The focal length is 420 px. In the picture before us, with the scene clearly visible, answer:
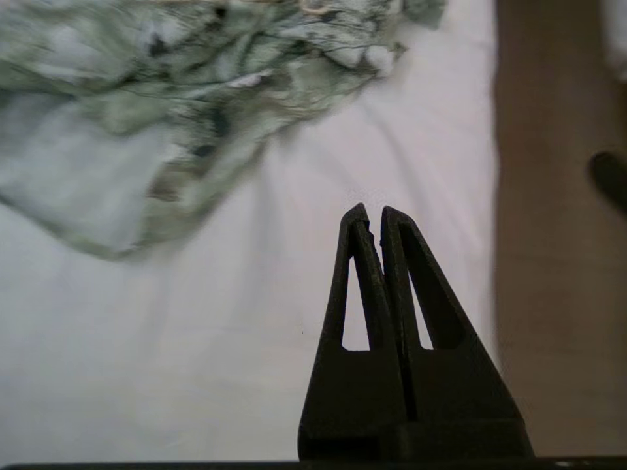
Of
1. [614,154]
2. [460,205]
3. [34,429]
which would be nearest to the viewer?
[34,429]

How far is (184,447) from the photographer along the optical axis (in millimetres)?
262

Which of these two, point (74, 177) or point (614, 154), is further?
point (614, 154)

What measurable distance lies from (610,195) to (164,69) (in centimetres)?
107.5

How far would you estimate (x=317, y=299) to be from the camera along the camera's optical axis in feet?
0.99

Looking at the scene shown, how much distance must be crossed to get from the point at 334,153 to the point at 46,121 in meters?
0.25

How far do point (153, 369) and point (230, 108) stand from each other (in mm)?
220

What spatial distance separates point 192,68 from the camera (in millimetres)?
383

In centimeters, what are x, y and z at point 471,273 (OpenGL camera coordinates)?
(12.6, -3.0, -32.5)

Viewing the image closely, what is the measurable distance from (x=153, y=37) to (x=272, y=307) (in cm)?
24.0

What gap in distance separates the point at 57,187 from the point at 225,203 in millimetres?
136

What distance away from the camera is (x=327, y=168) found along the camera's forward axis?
13.84 inches

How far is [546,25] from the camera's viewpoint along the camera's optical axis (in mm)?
1233

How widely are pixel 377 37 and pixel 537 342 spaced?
0.80 metres

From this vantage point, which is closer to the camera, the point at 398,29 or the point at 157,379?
the point at 157,379

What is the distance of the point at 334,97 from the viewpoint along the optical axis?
1.245 feet

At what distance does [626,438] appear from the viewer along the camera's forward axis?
805 mm

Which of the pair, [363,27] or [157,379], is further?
[363,27]

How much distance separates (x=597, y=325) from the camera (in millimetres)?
894

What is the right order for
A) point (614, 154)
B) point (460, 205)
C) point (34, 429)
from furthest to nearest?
point (614, 154), point (460, 205), point (34, 429)

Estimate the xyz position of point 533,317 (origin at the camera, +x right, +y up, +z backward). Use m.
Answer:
(0.500, -0.188, -0.913)

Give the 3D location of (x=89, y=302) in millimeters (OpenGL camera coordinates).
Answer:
(-158, -48, -310)

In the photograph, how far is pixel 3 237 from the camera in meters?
0.34
